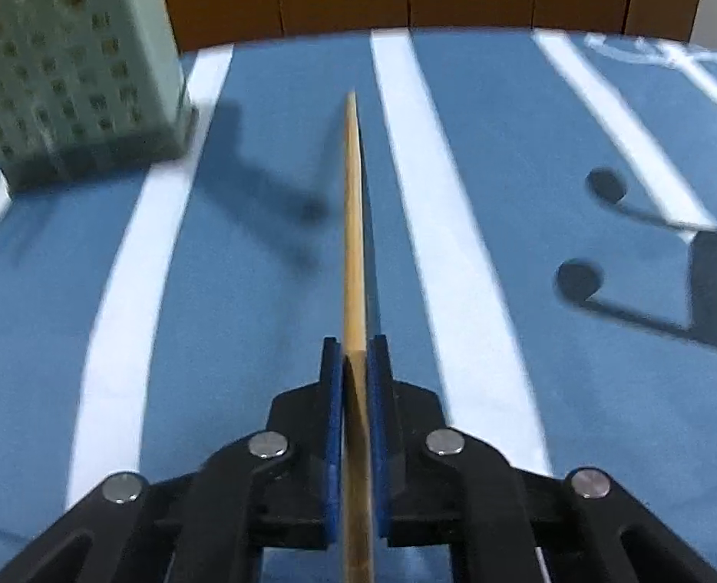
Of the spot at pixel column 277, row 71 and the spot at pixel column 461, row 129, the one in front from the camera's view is the spot at pixel column 461, row 129.
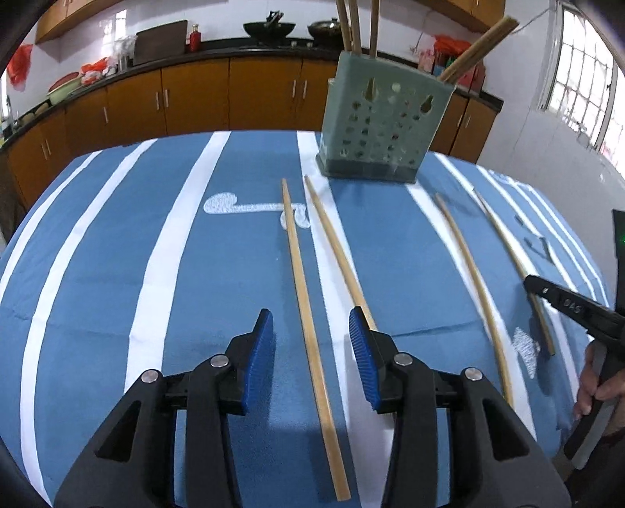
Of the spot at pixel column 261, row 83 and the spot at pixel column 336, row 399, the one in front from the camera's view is the spot at pixel column 336, row 399.
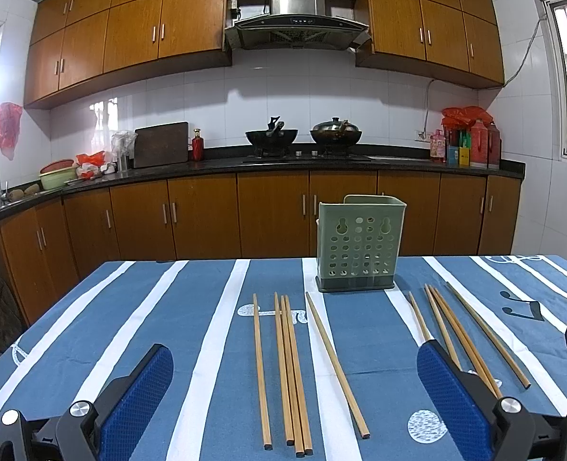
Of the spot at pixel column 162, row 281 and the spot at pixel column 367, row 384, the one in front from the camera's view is the spot at pixel column 367, row 384.
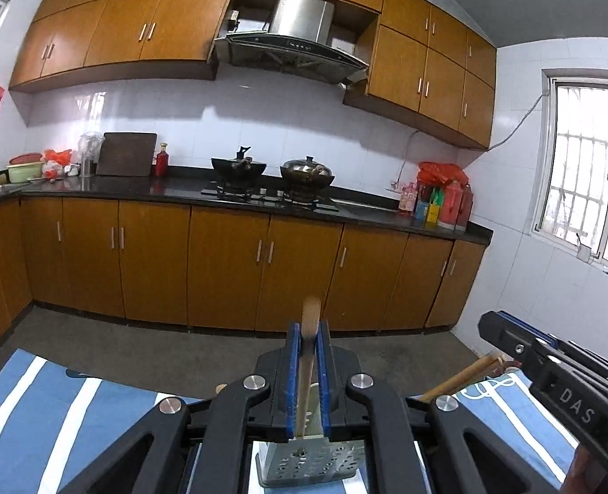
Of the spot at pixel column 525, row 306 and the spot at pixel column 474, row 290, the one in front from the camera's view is the spot at pixel column 525, row 306.
